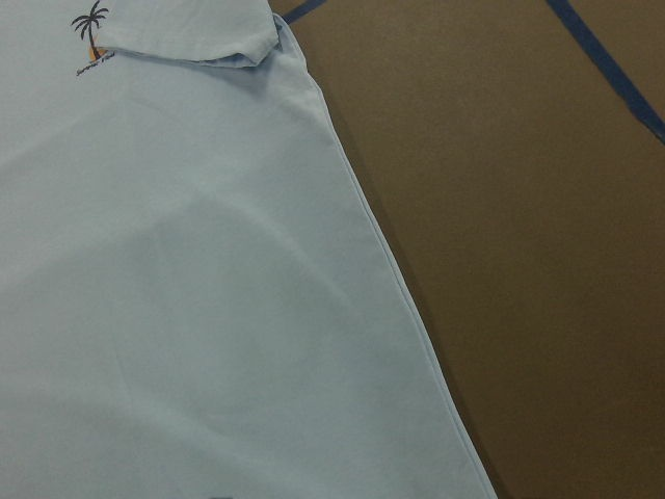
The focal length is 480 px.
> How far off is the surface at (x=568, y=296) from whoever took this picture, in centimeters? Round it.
25
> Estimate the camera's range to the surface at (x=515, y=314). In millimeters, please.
257
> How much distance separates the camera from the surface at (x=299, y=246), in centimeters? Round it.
30
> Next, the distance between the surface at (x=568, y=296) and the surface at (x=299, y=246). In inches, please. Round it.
6
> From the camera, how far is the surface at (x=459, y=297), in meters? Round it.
0.27
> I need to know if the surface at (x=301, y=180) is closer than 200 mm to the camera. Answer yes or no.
no
